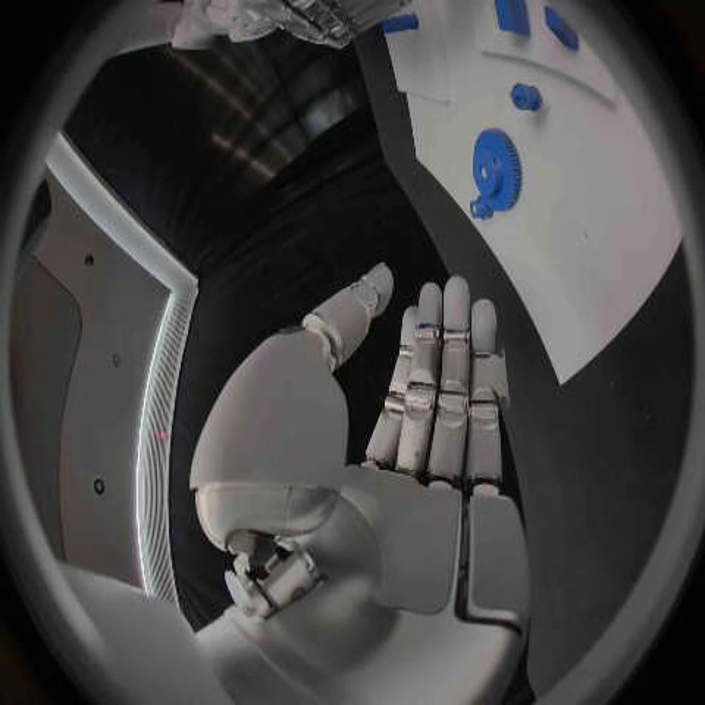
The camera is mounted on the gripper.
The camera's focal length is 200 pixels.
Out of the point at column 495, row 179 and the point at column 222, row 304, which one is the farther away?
point at column 222, row 304

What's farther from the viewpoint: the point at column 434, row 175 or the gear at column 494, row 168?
point at column 434, row 175

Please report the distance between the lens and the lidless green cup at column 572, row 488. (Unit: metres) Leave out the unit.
not in the image

